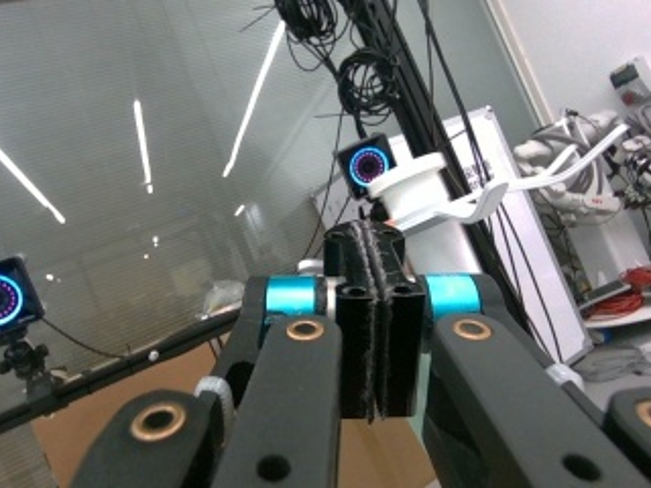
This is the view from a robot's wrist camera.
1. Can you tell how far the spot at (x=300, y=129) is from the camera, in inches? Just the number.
112.2
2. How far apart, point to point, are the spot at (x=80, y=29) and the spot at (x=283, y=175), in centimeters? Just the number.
139.6
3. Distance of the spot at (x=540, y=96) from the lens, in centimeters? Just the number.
315.1
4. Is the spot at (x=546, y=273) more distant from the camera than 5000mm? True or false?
false
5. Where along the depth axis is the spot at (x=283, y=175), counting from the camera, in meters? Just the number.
2.767
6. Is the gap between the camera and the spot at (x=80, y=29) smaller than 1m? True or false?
false
